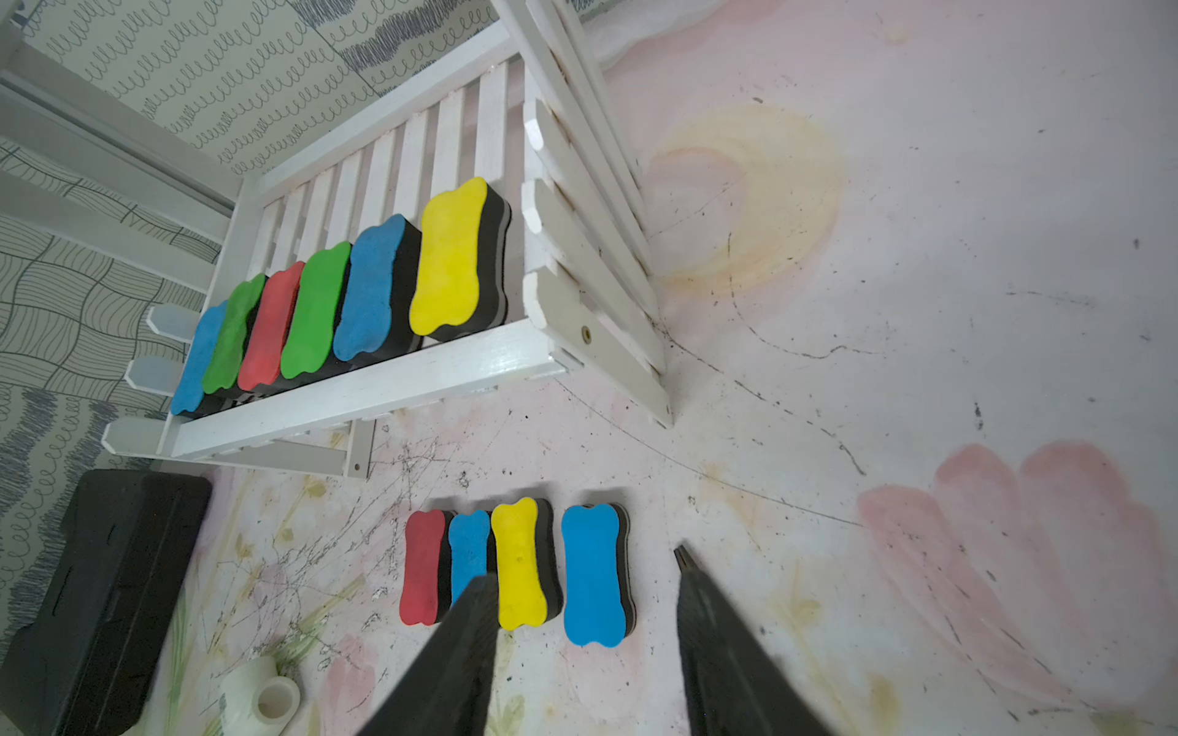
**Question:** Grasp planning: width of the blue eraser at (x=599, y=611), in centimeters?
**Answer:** 3.6cm, roughly.

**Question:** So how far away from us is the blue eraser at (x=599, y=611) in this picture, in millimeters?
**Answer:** Its depth is about 234mm.

